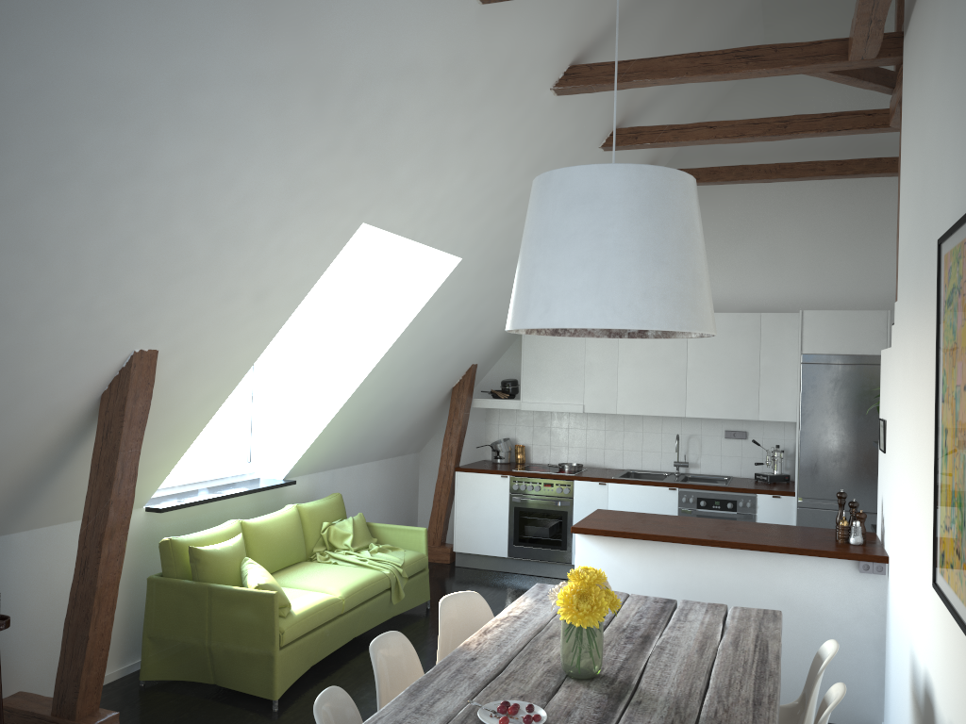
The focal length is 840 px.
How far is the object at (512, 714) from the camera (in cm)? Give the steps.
Opposite edges: (489, 715), (525, 710)
Physical size ≈ 10.6 cm
Apparent size = sqrt((525 - 489)^2 + (715 - 710)^2) = 36 px
Depth = focal length * physical size / apparent size = 840 * 10.6 / 36 = 247.3 cm
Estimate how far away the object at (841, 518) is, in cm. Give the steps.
Opposite edges: (843, 489), (840, 543)
Physical size ≈ 30.6 cm
Apparent size = sqrt((843 - 840)^2 + (543 - 489)^2) = 54 px
Depth = focal length * physical size / apparent size = 840 * 30.6 / 54 = 476.0 cm
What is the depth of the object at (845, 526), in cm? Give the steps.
Opposite edges: (843, 508), (839, 542)
Physical size ≈ 19.2 cm
Apparent size = sqrt((843 - 839)^2 + (542 - 508)^2) = 34 px
Depth = focal length * physical size / apparent size = 840 * 19.2 / 34 = 474.4 cm
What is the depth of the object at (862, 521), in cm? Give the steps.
Opposite edges: (862, 510), (861, 545)
Physical size ≈ 19.3 cm
Apparent size = sqrt((862 - 861)^2 + (545 - 510)^2) = 35 px
Depth = focal length * physical size / apparent size = 840 * 19.3 / 35 = 463.2 cm
